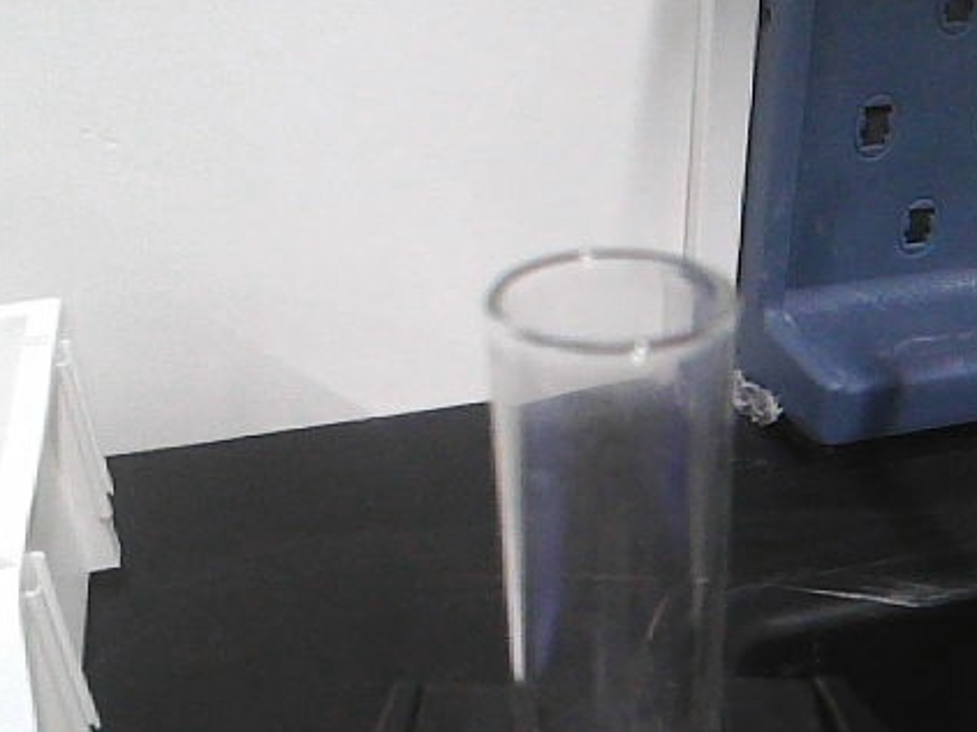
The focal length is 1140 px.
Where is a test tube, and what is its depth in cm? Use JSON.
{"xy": [612, 343], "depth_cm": 8.5}
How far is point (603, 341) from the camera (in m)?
0.086
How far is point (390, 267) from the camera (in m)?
0.568
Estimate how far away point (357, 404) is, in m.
0.604
